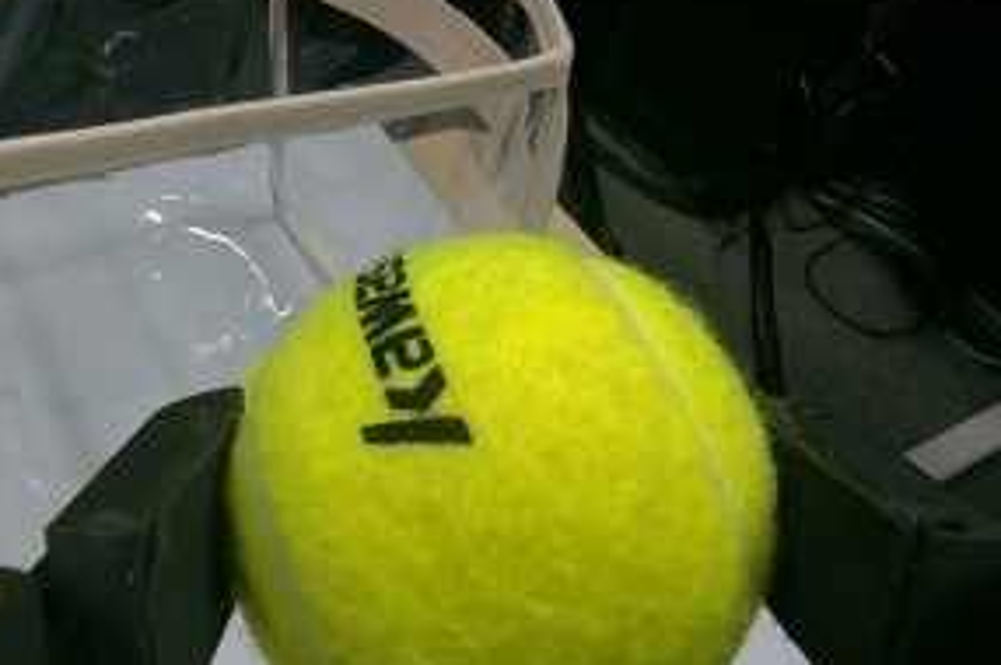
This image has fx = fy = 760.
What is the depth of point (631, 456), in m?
0.071
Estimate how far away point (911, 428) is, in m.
1.339
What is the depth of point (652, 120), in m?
1.524
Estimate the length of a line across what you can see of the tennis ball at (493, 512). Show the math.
Actual size: about 5.7 cm
Endpoints: (236, 512), (771, 512)
Size in pixels = 771 - 236 = 535 px
